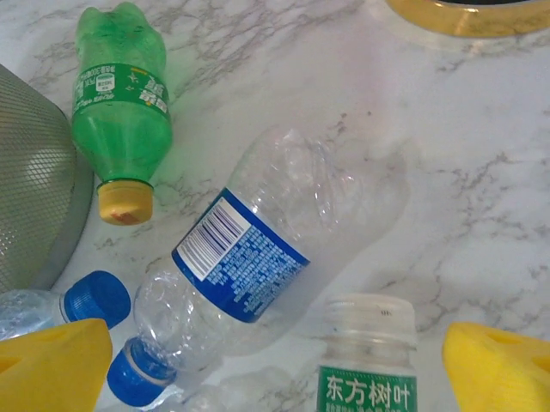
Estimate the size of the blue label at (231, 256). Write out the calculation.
Real size ≈ 5.1 cm
Edges: (195, 224), (277, 296)
Size in pixels = √((277 − 195)² + (296 − 224)²) = 109 px
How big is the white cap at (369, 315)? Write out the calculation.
Real size ≈ 3.5 cm
Edges: (326, 309), (414, 323)
Size in pixels = √((414 − 326)² + (323 − 309)²) = 89 px
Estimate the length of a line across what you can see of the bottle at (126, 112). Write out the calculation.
Real size ≈ 5.6 cm
Edges: (72, 117), (167, 110)
Size in pixels = √((167 − 72)² + (117 − 110)²) = 95 px
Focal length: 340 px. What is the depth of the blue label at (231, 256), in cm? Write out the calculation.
Distance from the camera = focal length × real size ÷ size in pixels = 340 × 5.1 ÷ 109 = 15.9 cm
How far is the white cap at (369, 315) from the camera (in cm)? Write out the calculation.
Distance from the camera = focal length × real size ÷ size in pixels = 340 × 3.5 ÷ 89 = 13.4 cm
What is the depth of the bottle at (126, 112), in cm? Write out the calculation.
Distance from the camera = focal length × real size ÷ size in pixels = 340 × 5.6 ÷ 95 = 20.0 cm
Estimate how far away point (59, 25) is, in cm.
34.8
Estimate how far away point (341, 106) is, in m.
0.221
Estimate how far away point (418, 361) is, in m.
0.161
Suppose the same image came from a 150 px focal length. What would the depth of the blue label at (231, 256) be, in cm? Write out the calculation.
Distance from the camera = focal length × real size ÷ size in pixels = 150 × 5.1 ÷ 109 = 7.0 cm
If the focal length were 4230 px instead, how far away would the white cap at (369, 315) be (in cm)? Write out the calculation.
Distance from the camera = focal length × real size ÷ size in pixels = 4230 × 3.5 ÷ 89 = 166.3 cm
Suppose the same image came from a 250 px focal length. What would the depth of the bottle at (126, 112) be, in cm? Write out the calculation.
Distance from the camera = focal length × real size ÷ size in pixels = 250 × 5.6 ÷ 95 = 14.7 cm
